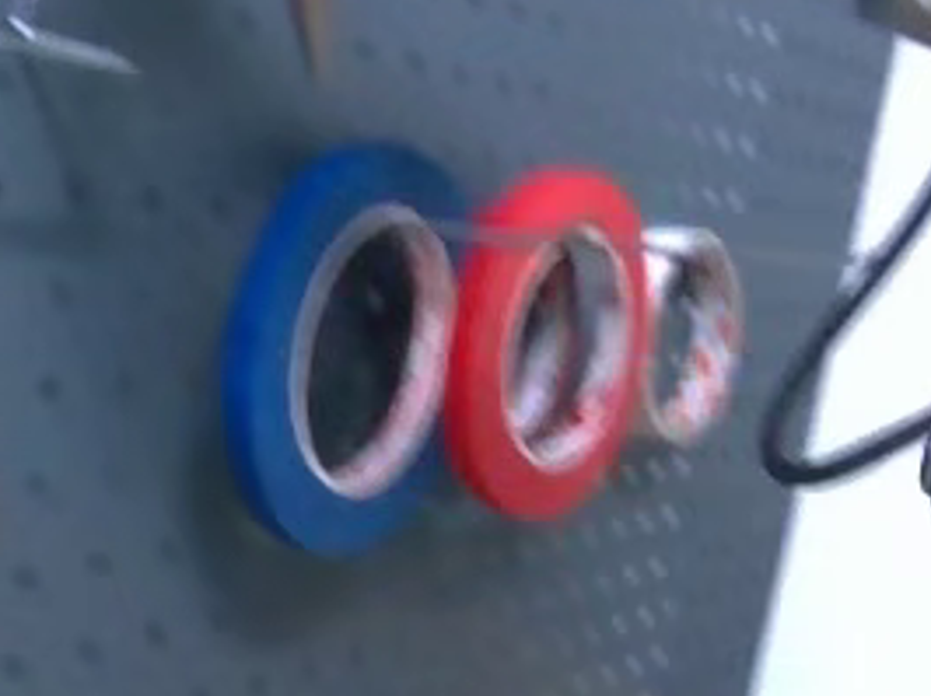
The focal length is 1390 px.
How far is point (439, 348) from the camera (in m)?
0.398
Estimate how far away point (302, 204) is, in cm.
34.7
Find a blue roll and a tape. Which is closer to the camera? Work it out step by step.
Blue roll: pixel (358, 194), depth: about 35.8 cm
Tape: pixel (561, 215), depth: about 41.5 cm
Depths: 35.8 < 41.5
Answer: blue roll
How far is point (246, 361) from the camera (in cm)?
34.6
